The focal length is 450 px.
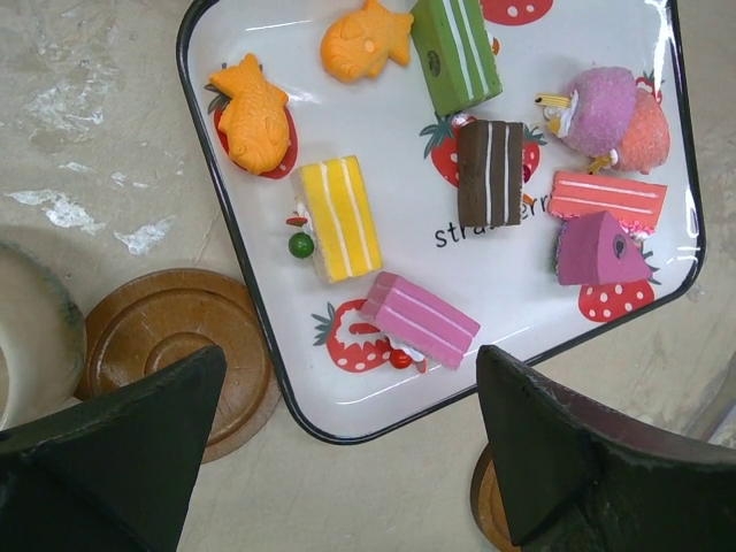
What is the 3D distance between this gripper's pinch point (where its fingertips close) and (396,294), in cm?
11.1

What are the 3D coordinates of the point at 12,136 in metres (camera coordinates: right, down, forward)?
(-0.174, -0.069, 0.212)

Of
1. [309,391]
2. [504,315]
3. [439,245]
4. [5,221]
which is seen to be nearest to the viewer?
[5,221]

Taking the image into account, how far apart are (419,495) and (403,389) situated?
0.081 metres

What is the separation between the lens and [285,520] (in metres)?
0.278

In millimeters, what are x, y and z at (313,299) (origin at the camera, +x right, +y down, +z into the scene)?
(-36, 12, 269)

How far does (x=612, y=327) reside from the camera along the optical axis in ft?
1.105

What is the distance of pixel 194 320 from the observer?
0.792 feet

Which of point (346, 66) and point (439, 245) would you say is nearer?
point (346, 66)

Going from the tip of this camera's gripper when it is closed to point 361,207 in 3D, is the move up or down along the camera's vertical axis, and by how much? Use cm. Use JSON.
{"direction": "up", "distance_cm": 6.4}

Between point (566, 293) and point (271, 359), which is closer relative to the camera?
point (271, 359)

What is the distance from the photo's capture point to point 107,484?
0.082 meters

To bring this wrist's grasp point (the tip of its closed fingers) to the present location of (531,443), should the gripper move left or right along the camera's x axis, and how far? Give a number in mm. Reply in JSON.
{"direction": "right", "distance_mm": 43}

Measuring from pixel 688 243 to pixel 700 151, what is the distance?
0.272 feet

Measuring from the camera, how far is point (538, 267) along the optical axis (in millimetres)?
324

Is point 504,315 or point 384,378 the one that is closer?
point 384,378

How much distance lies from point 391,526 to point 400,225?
0.670 ft

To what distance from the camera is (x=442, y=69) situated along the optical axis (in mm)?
263

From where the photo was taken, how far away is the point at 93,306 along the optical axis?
23.1cm

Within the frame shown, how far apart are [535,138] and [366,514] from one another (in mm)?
283

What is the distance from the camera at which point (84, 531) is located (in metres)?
0.076

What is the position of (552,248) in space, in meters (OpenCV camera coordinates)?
(0.131, -0.023, 0.326)

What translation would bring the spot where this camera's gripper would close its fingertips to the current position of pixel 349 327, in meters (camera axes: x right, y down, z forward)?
(-0.007, 0.004, 0.130)

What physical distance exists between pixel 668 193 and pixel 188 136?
357mm

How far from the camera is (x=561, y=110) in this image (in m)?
0.295

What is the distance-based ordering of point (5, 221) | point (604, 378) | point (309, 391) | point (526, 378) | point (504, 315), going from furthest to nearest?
1. point (604, 378)
2. point (504, 315)
3. point (309, 391)
4. point (5, 221)
5. point (526, 378)

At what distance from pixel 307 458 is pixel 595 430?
23.3 cm
